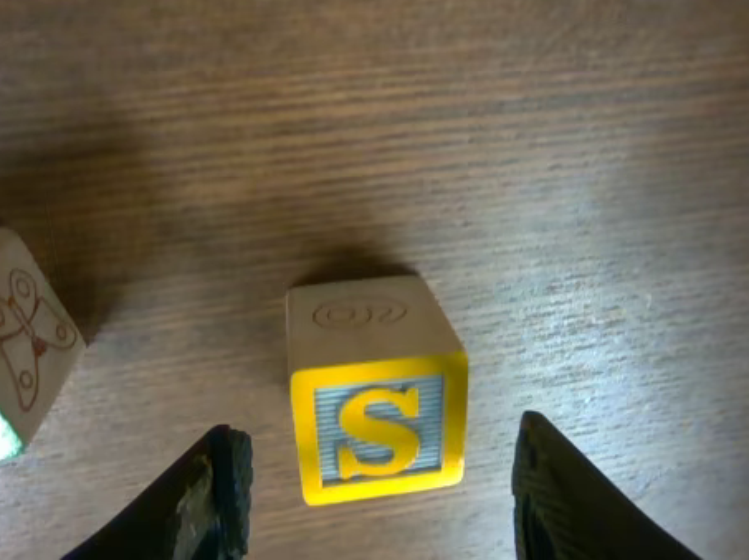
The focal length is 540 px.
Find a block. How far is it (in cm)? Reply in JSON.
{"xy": [379, 360], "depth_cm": 8.9}
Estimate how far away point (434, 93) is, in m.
0.102
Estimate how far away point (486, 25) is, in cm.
9.8
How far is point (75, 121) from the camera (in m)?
0.095
